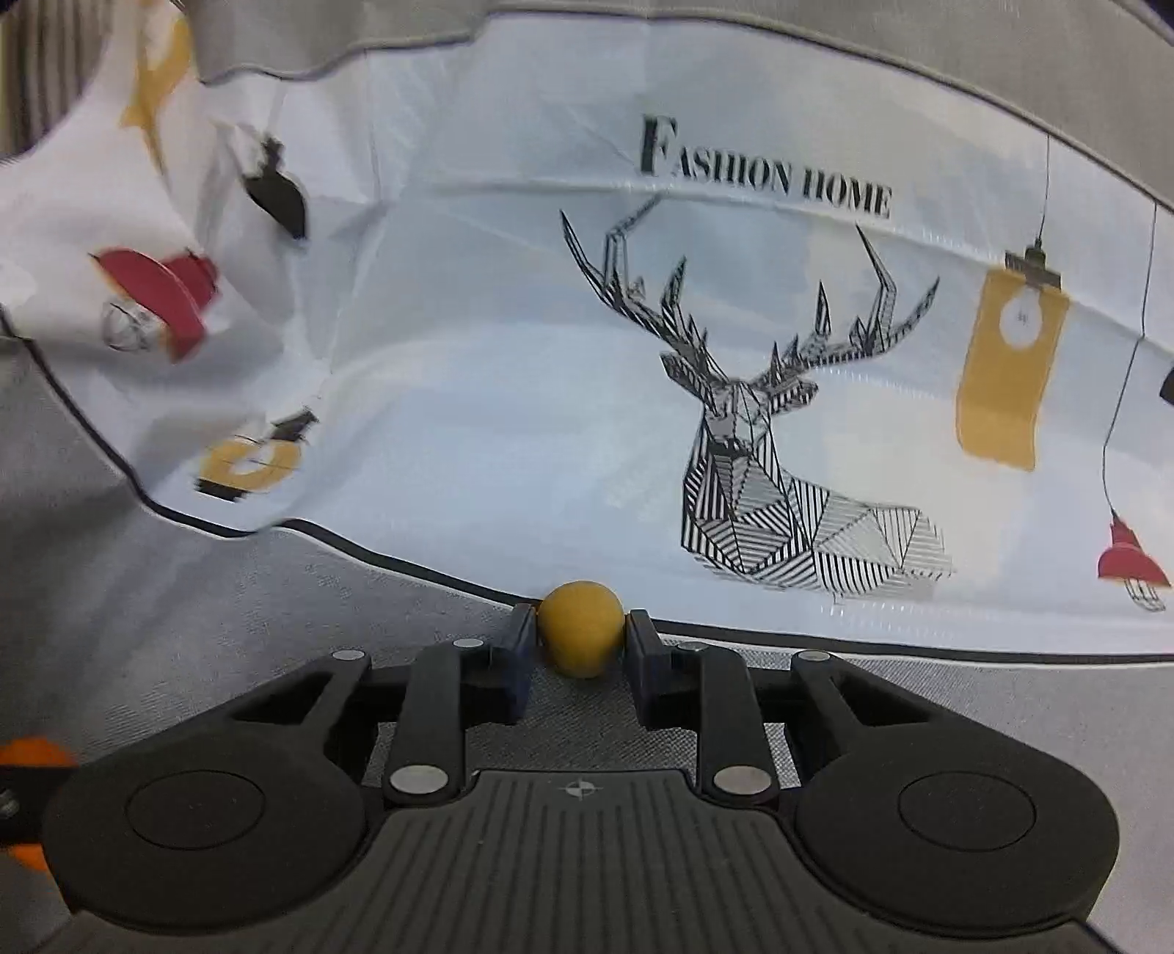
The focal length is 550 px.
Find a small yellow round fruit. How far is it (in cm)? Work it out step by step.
Location: (580, 617)
Opposite edges: (565, 584), (603, 670)
Apparent size = √((603 - 565)² + (670 - 584)²) = 94 px
Actual size ≈ 2.6 cm
Distance from the camera = focal length × actual size / apparent size = 550 × 2.6 / 94 = 15.2 cm
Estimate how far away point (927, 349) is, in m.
0.239
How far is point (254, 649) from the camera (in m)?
0.156
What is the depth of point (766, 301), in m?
0.251
